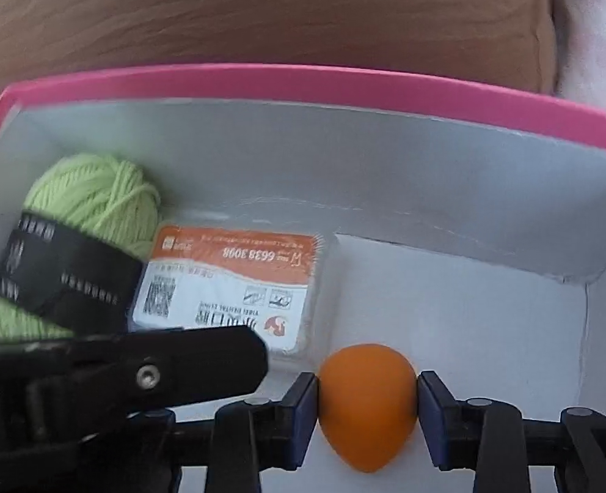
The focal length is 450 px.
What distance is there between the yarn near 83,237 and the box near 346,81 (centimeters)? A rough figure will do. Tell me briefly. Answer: About 12 centimetres.
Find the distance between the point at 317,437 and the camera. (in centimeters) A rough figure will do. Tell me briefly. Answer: It's 17 centimetres away.
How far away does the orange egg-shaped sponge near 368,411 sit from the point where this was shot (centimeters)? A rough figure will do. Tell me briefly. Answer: 12 centimetres or so.
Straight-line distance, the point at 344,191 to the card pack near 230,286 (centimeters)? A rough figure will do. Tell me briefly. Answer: Around 6 centimetres, point to point.
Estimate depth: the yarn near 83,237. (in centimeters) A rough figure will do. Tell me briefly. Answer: Around 18 centimetres.
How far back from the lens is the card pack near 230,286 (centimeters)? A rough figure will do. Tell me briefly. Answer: The card pack near 230,286 sits about 18 centimetres away.
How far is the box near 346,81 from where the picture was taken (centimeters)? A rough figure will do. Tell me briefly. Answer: Approximately 13 centimetres.
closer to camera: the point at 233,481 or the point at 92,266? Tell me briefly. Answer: That's the point at 233,481.
